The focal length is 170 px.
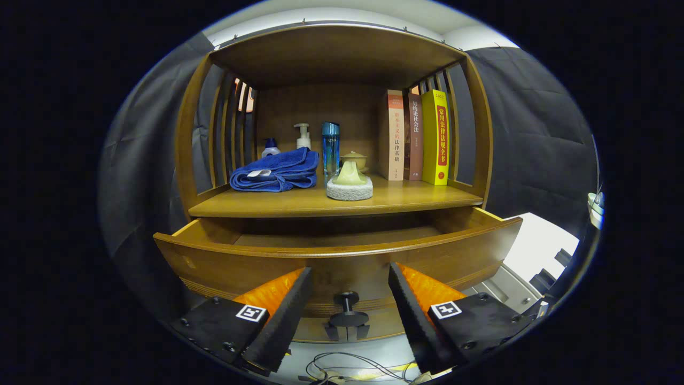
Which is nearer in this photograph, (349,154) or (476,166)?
(476,166)

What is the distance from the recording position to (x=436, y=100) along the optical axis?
31.5cm

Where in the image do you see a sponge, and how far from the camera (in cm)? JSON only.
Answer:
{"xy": [350, 188], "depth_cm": 26.1}

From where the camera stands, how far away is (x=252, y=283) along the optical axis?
5.61 inches

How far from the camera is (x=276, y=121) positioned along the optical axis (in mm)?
503

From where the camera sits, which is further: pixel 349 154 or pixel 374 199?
pixel 349 154

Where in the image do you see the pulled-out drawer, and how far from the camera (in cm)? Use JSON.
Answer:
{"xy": [225, 261], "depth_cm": 13.3}

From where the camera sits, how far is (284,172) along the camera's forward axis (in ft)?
1.087

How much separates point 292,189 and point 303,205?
111 millimetres

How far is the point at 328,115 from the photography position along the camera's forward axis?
520 mm

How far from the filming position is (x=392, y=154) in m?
0.415

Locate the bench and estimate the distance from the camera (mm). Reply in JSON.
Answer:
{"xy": [405, 200], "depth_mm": 268}

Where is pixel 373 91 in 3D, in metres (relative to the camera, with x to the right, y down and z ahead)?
(0.095, -0.439, 0.503)

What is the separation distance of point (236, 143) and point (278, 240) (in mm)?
319

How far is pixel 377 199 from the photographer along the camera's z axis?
276 millimetres

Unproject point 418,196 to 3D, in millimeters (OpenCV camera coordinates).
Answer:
(126, -6, 292)

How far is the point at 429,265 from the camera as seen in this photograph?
154 mm

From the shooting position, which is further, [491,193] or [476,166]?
[491,193]

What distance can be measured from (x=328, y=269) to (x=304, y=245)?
223mm

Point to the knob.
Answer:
(347, 300)

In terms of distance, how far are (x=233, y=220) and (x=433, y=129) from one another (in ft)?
1.743

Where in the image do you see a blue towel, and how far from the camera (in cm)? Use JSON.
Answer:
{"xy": [275, 171], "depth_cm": 33.6}
